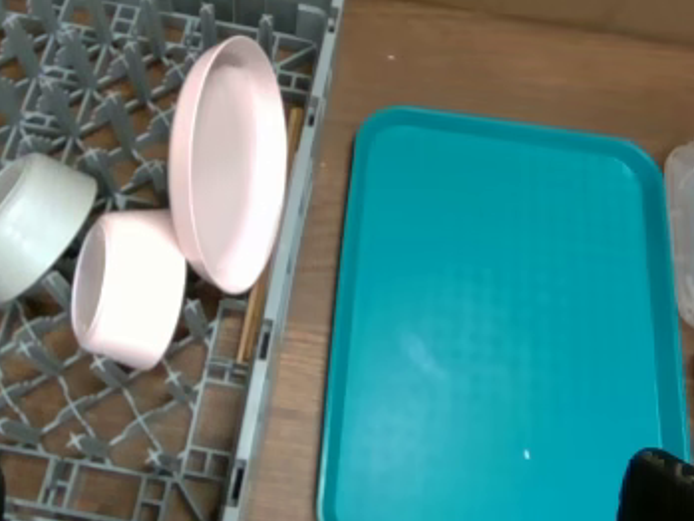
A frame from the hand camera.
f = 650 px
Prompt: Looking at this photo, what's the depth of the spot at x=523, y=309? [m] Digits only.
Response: 0.585

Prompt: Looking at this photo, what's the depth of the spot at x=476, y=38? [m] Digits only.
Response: 0.691

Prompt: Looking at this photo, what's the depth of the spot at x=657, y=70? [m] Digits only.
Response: 0.710

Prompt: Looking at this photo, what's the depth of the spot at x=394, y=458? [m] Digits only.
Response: 0.526

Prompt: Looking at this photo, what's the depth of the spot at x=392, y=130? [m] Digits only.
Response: 0.632

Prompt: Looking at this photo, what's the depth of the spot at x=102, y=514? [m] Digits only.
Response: 0.474

